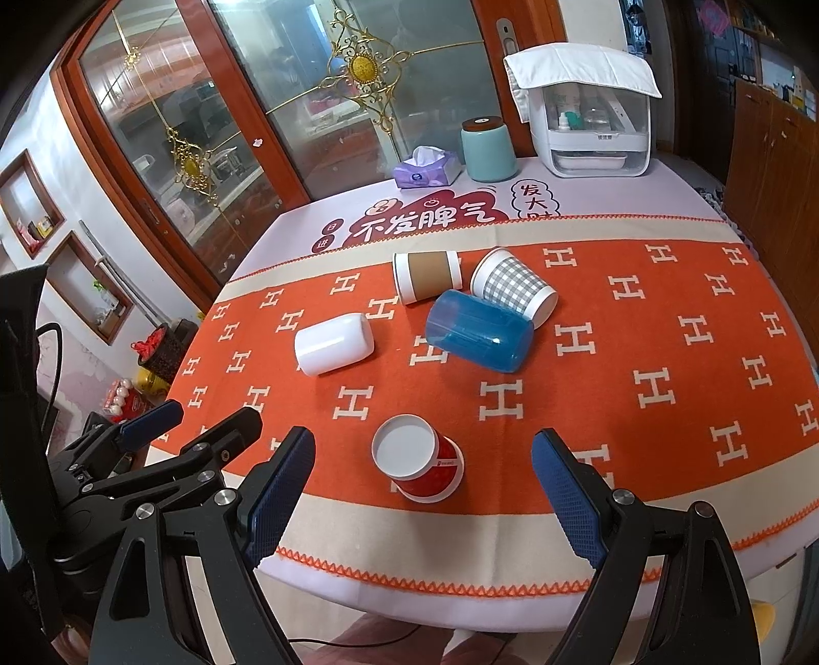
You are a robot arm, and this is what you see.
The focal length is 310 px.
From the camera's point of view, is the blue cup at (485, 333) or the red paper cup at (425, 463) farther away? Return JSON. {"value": "blue cup"}
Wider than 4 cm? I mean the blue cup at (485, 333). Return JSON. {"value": true}
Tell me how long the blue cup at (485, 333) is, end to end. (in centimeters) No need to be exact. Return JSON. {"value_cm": 11}
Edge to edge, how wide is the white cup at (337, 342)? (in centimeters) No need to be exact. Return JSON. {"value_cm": 6}
